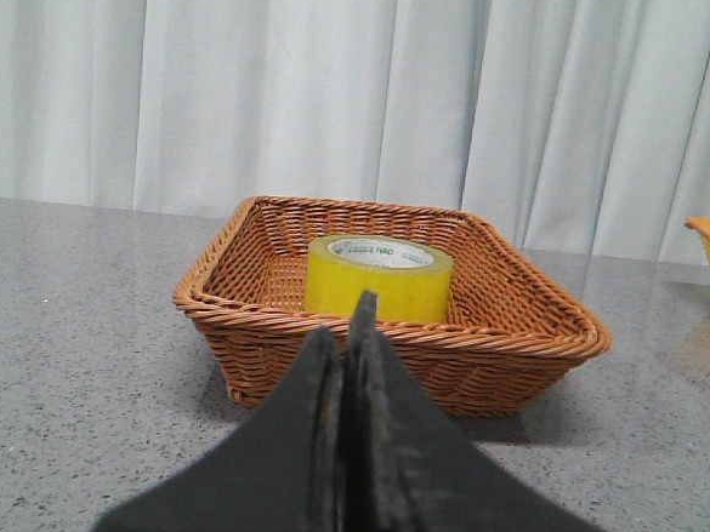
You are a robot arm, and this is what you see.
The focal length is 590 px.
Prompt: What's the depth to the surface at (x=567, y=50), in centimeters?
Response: 74.7 cm

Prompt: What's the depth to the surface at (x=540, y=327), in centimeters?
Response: 39.1 cm

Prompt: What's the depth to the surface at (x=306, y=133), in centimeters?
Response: 76.7 cm

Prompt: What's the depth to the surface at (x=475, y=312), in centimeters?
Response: 48.2 cm

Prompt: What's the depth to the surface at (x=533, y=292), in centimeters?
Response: 42.0 cm

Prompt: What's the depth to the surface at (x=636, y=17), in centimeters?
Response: 74.8 cm

